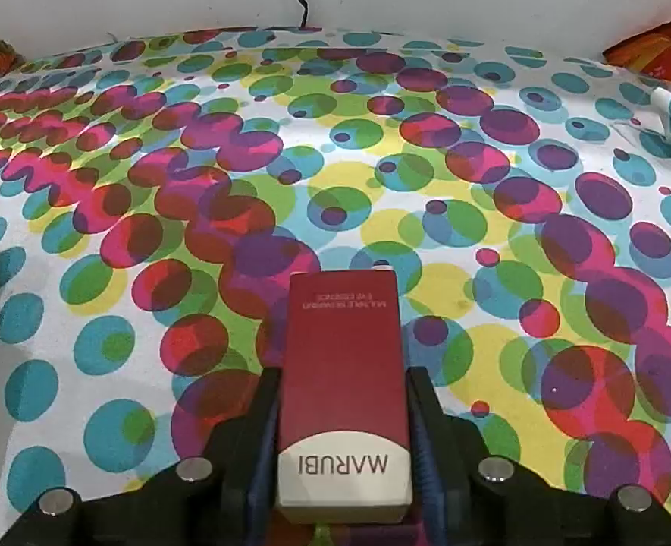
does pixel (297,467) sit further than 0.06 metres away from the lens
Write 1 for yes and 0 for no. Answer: 1
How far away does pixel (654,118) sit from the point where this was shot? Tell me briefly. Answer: Looks like 0.209 metres.
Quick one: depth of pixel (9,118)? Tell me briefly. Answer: The depth is 0.258 metres.
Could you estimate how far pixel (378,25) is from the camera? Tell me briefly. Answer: The camera is 0.276 metres from pixel (378,25).
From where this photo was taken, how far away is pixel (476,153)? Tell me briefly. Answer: Approximately 0.195 metres.
